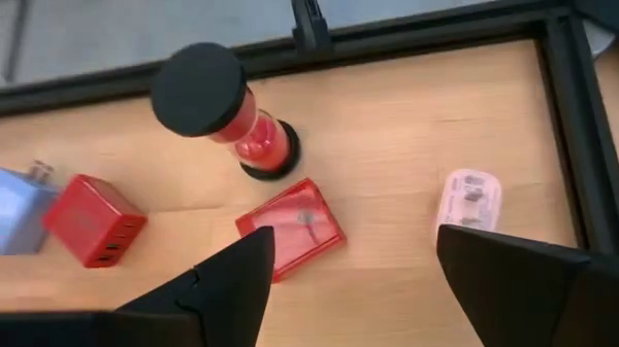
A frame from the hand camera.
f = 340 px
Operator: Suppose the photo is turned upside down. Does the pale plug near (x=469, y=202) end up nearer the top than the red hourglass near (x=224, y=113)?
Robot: yes
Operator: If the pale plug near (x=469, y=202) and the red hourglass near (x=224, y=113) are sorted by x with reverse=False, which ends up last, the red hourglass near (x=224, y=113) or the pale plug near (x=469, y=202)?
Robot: the pale plug
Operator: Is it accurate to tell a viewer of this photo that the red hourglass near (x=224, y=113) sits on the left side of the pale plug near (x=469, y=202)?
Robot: yes
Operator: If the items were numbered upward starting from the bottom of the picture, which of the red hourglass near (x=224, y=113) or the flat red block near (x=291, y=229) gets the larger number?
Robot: the red hourglass
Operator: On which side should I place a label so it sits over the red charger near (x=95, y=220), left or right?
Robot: left
